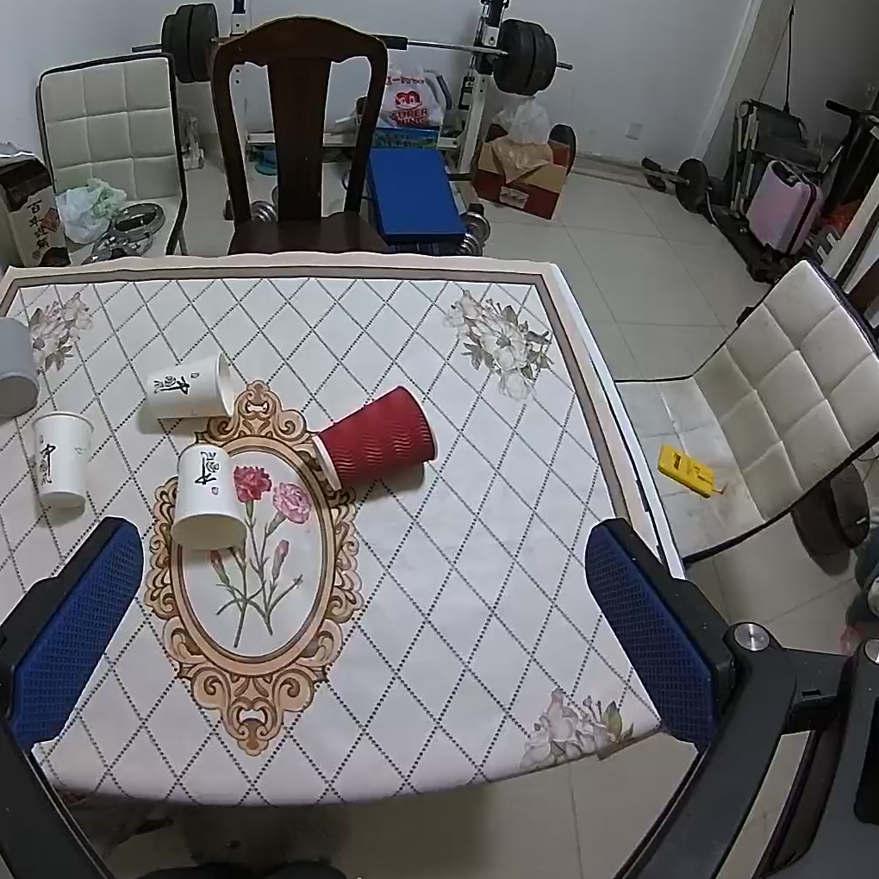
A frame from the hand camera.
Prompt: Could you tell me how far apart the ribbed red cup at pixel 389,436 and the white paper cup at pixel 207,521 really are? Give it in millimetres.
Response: Approx. 196 mm.

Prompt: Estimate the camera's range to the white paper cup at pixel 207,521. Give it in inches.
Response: Approx. 18.2 in.

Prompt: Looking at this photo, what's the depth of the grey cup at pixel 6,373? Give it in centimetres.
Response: Approx. 52.4 cm.

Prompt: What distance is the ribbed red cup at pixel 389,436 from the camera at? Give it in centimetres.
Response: Approx. 52.5 cm.

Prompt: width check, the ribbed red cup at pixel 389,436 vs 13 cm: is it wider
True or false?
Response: False.

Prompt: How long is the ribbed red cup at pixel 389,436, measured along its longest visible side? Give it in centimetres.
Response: Approx. 11.3 cm.

